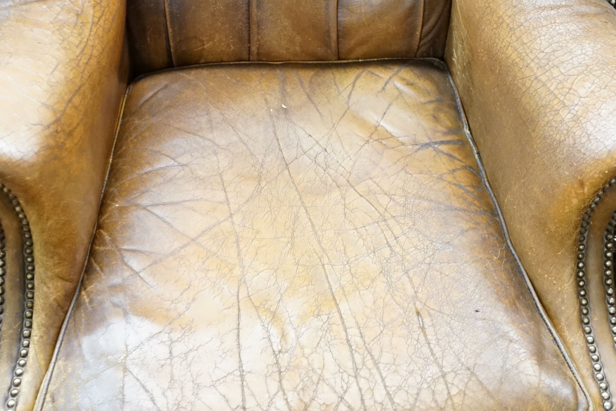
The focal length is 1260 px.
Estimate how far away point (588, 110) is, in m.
1.319
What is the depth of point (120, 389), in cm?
127.3
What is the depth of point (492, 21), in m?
1.498
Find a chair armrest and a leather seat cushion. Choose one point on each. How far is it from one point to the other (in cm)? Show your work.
Chair armrest: pixel (34, 160), depth ≈ 126.4 cm
Leather seat cushion: pixel (298, 302), depth ≈ 134.7 cm
Offset in the image plane ≈ 31.1 cm
Depth offset = 134.7 − 126.4 = 8.3 cm
Total distance = √(offset in the image plane² + depth offset²) = √(31.1² + 8.3²) = 32.2 cm
